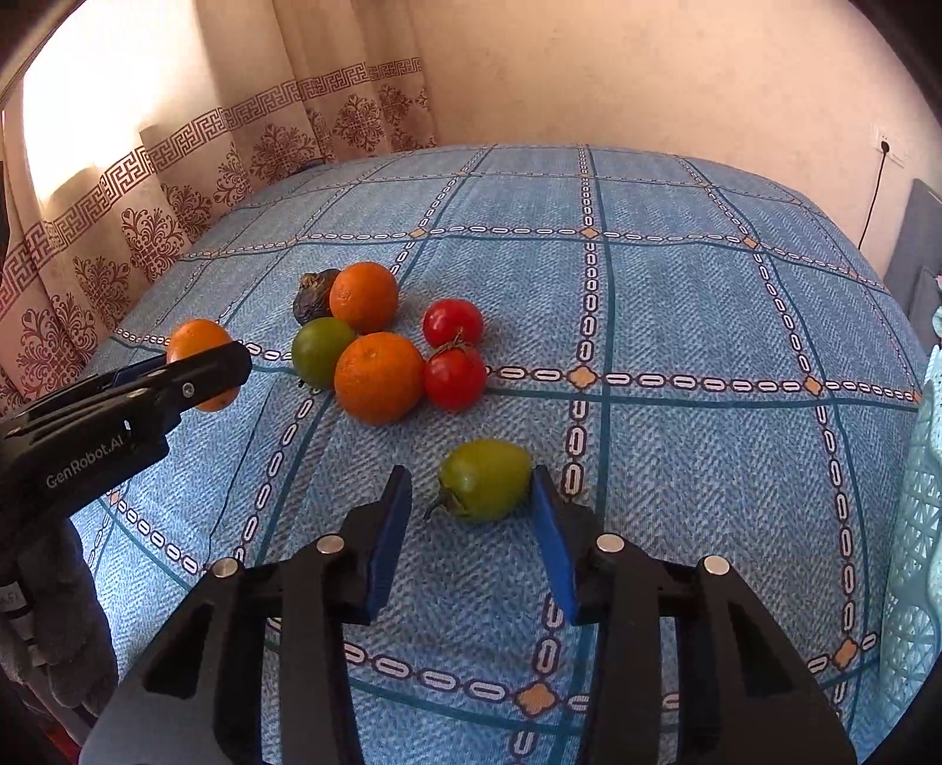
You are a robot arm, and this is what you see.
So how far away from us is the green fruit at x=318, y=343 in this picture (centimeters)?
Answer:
approximately 16 cm
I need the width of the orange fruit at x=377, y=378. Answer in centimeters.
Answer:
approximately 4 cm
